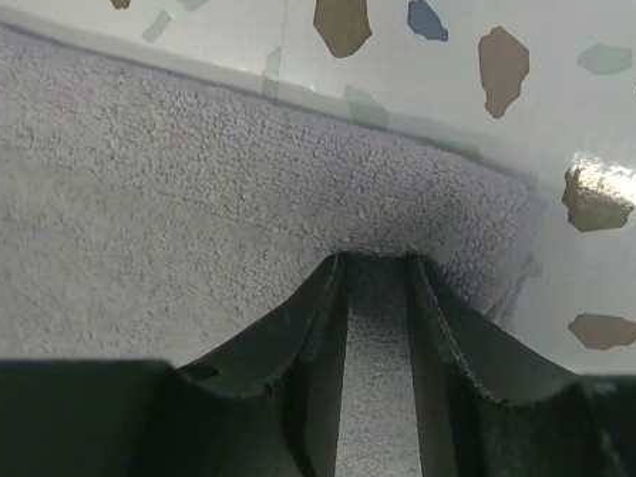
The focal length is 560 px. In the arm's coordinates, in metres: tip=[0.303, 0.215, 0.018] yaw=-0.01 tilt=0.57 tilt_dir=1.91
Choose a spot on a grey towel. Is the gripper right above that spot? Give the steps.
Grey towel: pixel (111, 208)
Going straight down, the gripper lands at: (378, 265)
Offset right in the image ≈ -0.079 m
Offset up in the image ≈ 0.011 m
Image right, in the arm's axes = (cos(yaw), sin(yaw)) = (cos(-0.01), sin(-0.01)) = (1.000, -0.010)
Image up, in the arm's axes = (-sin(yaw), cos(yaw)) = (0.010, 1.000)
Move = offset right · image right + offset up · image up = -0.079 · (1.000, -0.010) + 0.011 · (0.010, 1.000) = (-0.079, 0.012) m
New position = tip + move = (0.303, 0.215) + (-0.079, 0.012) = (0.224, 0.227) m
Length of the move = √((-0.079)² + 0.012²) = 0.080 m
Lined up (within 0.02 m)? 0.080 ≥ 0.02, so no
